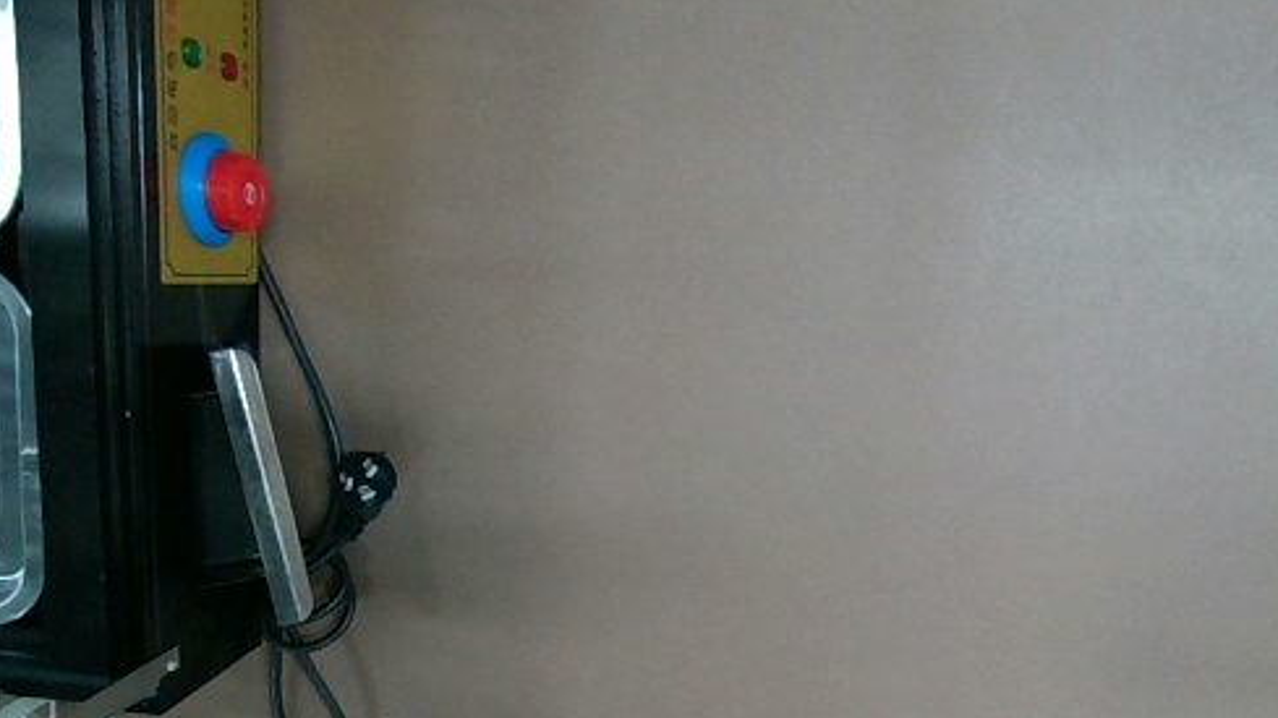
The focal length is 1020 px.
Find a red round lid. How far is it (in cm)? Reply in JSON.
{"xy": [236, 186], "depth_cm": 51.5}
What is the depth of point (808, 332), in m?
0.590
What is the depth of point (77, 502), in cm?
47.4
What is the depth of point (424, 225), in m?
0.586
